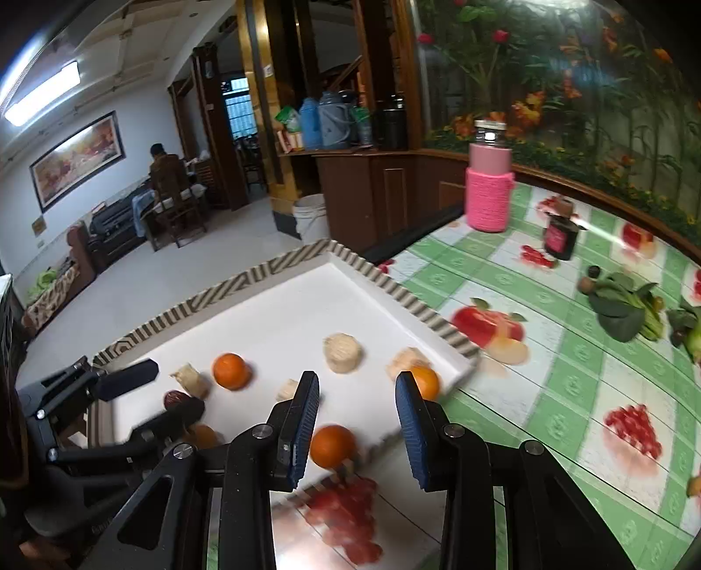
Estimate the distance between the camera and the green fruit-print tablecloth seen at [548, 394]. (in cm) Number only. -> 18.2
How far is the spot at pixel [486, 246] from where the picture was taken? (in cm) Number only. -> 37.0
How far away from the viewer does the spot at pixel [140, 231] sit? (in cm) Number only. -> 260.3
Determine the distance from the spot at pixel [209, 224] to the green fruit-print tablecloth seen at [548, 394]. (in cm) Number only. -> 362.7
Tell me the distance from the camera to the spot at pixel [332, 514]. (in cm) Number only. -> 14.3
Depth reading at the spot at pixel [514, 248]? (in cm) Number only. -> 35.8
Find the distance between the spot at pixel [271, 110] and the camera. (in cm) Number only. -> 151.7
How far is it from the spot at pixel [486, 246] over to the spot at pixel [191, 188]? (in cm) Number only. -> 319.0
